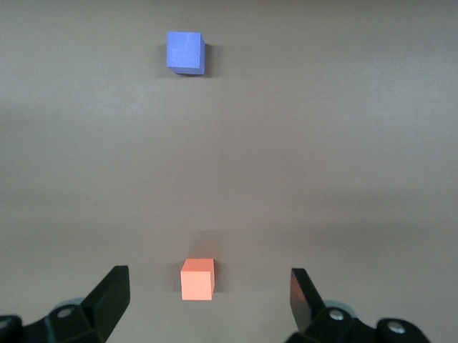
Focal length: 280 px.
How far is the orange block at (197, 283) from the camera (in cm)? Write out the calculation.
Actual span ≈ 8.0 cm
Endpoints: (197, 259), (197, 299)
Span in pixels = 299 - 259 = 40 px
Distance from the camera = focal length · actual span / span in pixels = 280 · 8.0 / 40 = 56.0 cm
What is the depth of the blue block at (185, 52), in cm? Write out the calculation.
Actual span ≈ 6.8 cm
Endpoints: (167, 52), (205, 53)
Span in pixels = √((205 - 167)² + (53 - 52)²) = 38 px
Distance from the camera = focal length · actual span / span in pixels = 280 · 6.8 / 38 = 50.1 cm
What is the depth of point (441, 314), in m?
0.602
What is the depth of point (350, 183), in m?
0.565
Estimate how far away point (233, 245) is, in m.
0.594
